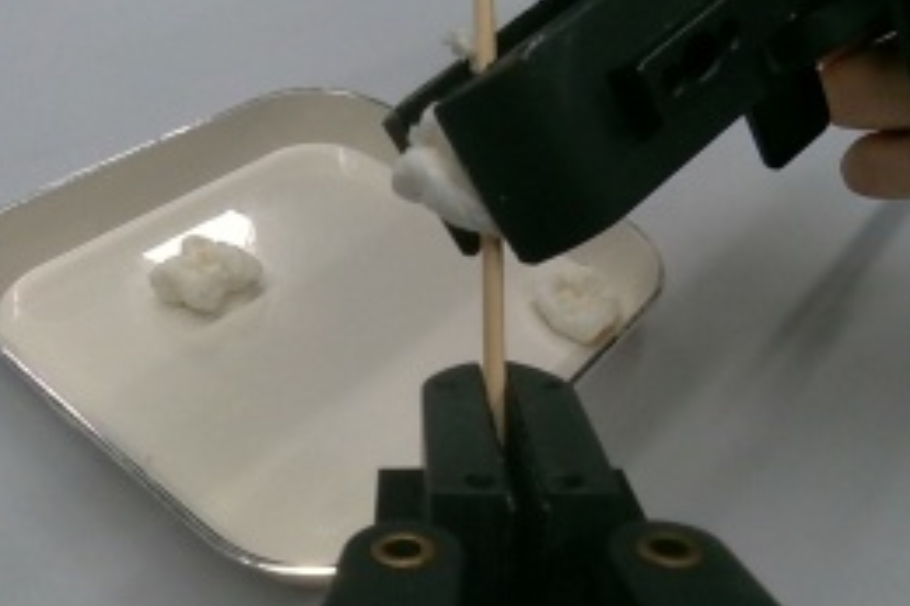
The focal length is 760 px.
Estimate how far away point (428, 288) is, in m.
0.221
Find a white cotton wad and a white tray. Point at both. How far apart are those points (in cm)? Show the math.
White cotton wad: pixel (215, 271), depth ≈ 20.2 cm
White tray: pixel (250, 404), depth ≈ 18.7 cm
Gap in the image plane ≈ 3.7 cm
Depth gap = 20.2 − 18.7 = 1.5 cm
Total distance = √(gap in the image plane² + depth gap²) = √(3.7² + 1.5²) = 4.0 cm
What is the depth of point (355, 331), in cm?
20.7
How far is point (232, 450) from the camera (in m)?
0.177
